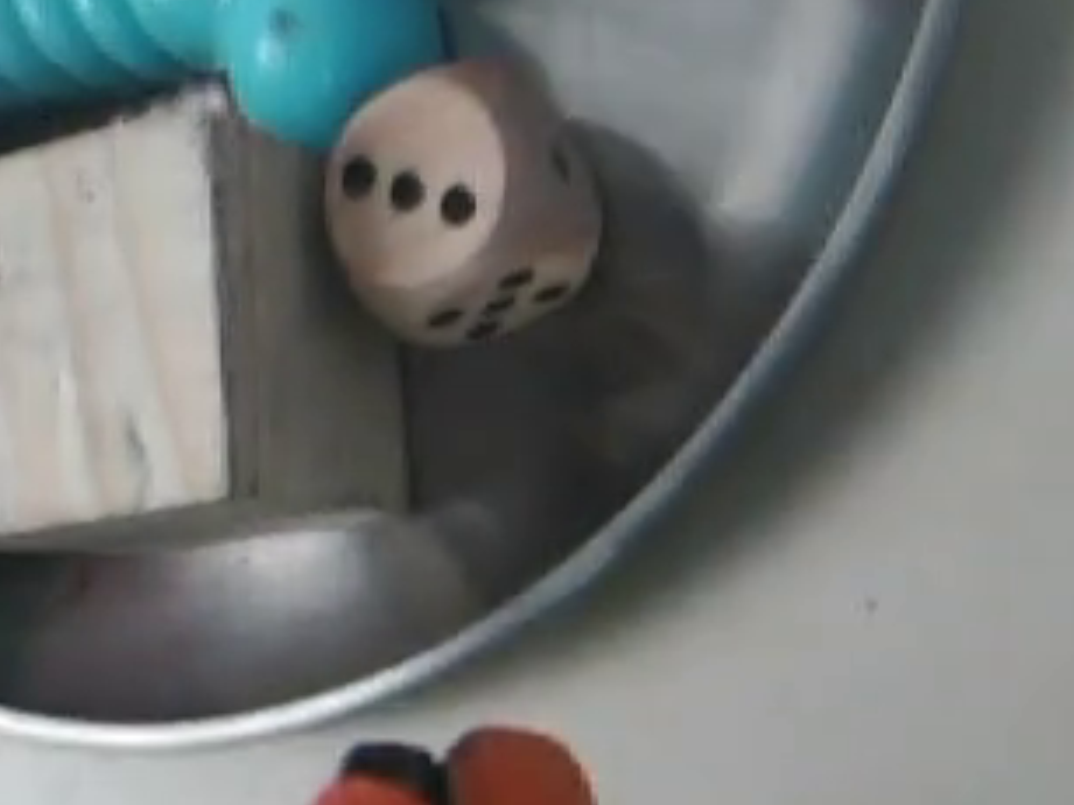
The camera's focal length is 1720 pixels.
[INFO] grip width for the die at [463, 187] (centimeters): 3.8
